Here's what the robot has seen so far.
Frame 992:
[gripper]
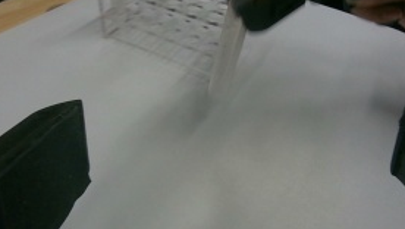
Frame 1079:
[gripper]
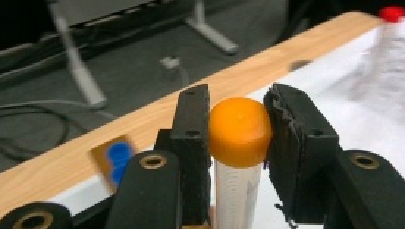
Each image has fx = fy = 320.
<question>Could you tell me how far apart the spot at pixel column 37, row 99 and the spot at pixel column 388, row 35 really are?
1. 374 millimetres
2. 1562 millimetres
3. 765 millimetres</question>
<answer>2</answer>
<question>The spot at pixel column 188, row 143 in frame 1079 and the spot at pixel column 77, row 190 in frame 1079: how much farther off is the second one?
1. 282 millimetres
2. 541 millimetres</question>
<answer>1</answer>
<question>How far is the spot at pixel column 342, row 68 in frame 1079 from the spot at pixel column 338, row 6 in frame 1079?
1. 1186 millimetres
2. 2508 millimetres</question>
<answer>1</answer>
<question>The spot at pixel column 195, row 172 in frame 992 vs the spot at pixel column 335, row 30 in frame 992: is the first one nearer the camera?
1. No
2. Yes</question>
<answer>2</answer>
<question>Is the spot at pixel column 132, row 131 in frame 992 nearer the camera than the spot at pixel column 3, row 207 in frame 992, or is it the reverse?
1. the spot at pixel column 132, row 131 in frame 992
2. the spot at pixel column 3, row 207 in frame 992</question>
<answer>2</answer>
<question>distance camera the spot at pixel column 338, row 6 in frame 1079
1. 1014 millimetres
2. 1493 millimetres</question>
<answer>2</answer>
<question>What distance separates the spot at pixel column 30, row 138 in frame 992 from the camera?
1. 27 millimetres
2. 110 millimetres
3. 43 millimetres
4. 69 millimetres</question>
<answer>4</answer>
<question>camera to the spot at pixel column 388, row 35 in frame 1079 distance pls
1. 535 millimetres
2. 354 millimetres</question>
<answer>2</answer>
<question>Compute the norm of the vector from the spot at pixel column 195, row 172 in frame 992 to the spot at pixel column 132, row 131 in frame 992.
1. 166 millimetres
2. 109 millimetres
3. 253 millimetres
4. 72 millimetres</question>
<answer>4</answer>
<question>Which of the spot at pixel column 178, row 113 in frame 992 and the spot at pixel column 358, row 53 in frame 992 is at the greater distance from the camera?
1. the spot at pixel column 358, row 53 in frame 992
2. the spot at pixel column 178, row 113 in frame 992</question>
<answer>1</answer>
